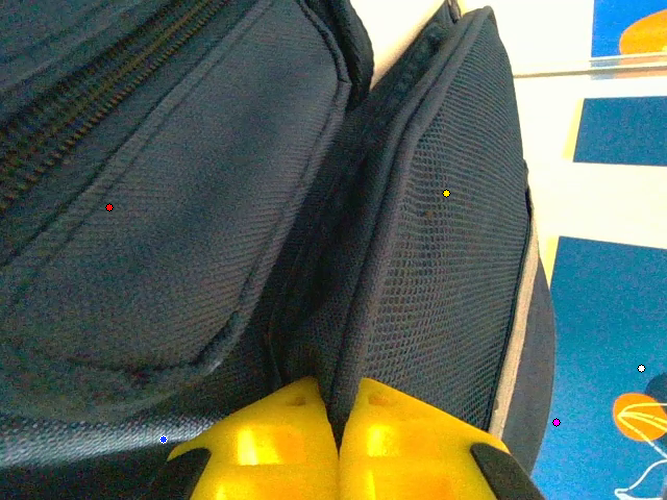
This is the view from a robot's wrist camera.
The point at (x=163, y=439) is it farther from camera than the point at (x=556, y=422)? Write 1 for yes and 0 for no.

0

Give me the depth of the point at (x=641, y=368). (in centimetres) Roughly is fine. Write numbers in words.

fifty-four centimetres

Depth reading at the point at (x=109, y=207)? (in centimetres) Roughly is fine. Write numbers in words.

seven centimetres

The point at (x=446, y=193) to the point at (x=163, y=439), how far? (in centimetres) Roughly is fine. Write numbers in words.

nine centimetres

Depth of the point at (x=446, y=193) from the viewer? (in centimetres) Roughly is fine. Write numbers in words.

eleven centimetres

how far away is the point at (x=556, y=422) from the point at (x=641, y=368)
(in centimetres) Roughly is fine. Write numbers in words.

fourteen centimetres

